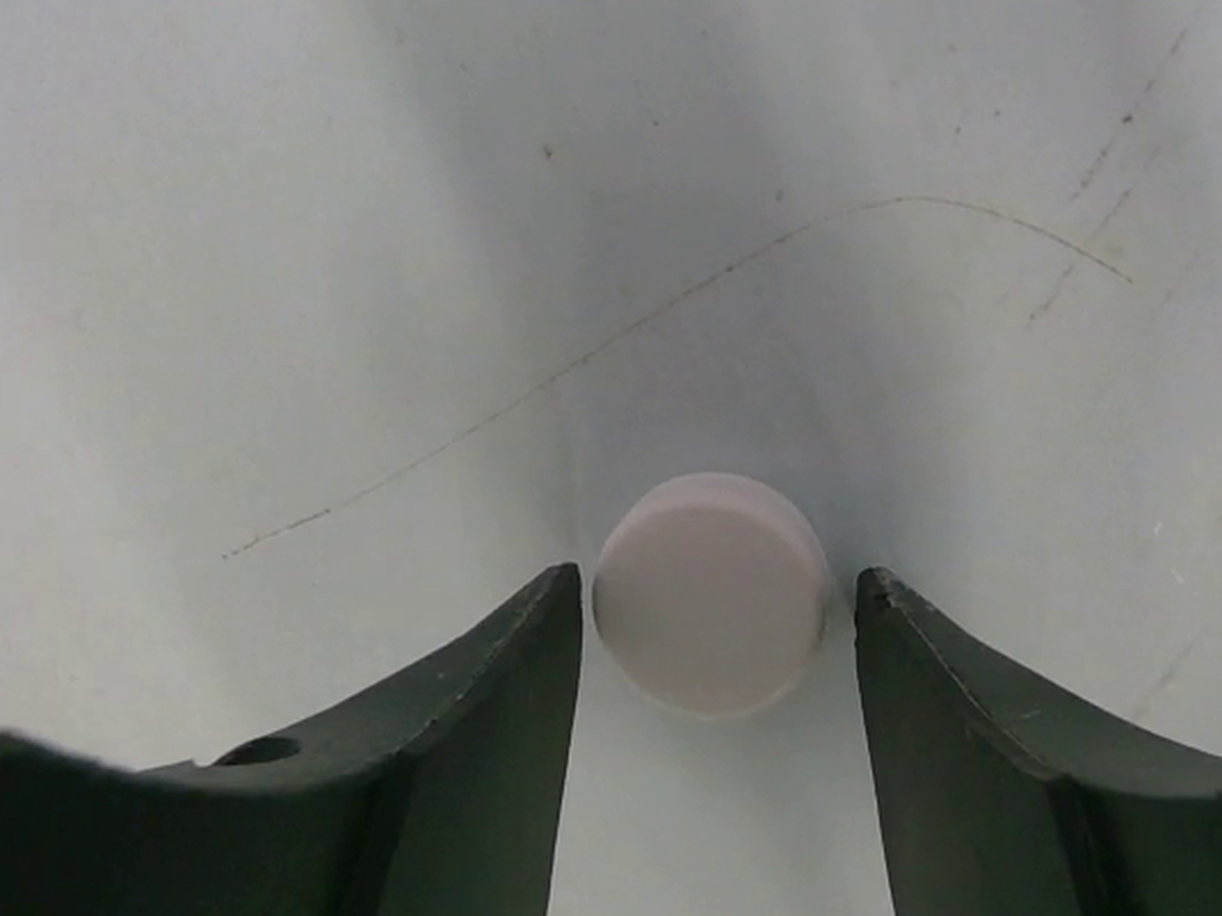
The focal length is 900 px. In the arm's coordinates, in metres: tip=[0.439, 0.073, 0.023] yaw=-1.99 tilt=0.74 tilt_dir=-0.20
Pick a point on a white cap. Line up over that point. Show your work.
White cap: at (711, 579)
Spot straight below the gripper: (718, 589)
Gap right in the image ≈ 0.000 m
Gap up in the image ≈ 0.004 m
Image right, in the arm's axes = (cos(yaw), sin(yaw)) = (cos(-1.99), sin(-1.99)) = (-0.407, -0.913)
Image up, in the arm's axes = (-sin(yaw), cos(yaw)) = (0.913, -0.407)
Move = gap right × image right + gap up × image up = 0.000 × (-0.407, -0.913) + 0.004 × (0.913, -0.407) = (0.004, -0.002) m
New position = tip + move = (0.439, 0.073) + (0.004, -0.002) = (0.443, 0.071) m
Distance to move = √(0.004² + (-0.002)²) = 0.004 m
Lined up already (within 0.02 m)? 0.004 < 0.02, so yes
